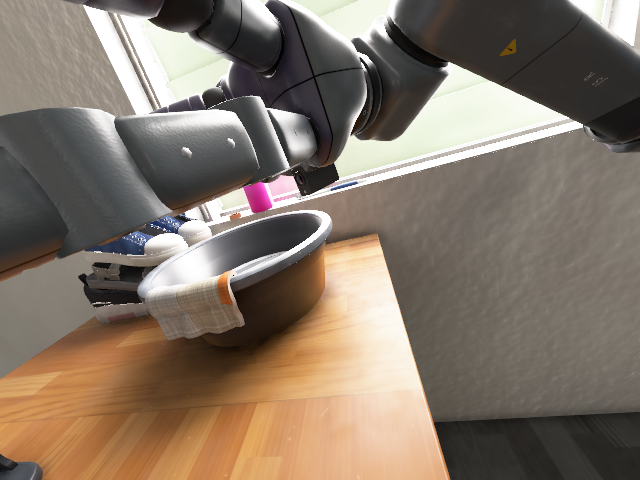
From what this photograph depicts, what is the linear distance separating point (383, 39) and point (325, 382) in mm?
315

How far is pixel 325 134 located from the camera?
12.0cm

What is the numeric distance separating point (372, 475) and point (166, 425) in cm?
22.4

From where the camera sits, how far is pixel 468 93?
0.563 metres

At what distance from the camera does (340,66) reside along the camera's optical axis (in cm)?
11.8

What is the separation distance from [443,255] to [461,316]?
203 millimetres

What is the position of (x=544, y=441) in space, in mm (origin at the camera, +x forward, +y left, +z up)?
(717, -677, -608)

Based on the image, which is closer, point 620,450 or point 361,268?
point 361,268

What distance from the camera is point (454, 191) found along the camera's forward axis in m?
0.550

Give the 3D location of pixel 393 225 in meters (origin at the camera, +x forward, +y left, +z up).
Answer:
(0.597, -0.185, 0.036)

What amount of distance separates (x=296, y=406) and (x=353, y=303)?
162 mm

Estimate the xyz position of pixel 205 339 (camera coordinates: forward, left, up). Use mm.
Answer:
(362, 174, -151)

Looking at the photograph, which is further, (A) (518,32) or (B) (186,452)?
(B) (186,452)

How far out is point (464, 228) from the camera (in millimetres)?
579

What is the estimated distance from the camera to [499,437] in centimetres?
75.5

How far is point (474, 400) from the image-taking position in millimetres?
782

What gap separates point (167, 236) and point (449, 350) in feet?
2.685

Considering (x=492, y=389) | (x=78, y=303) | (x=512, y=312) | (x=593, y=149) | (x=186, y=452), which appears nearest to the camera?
(x=186, y=452)

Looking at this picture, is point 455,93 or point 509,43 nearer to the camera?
point 509,43

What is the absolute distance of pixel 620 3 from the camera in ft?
1.552

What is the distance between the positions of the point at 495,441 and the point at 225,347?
92.9cm

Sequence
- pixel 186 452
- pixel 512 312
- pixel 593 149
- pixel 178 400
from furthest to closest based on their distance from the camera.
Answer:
pixel 512 312, pixel 593 149, pixel 178 400, pixel 186 452

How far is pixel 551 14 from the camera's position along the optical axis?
16.3cm
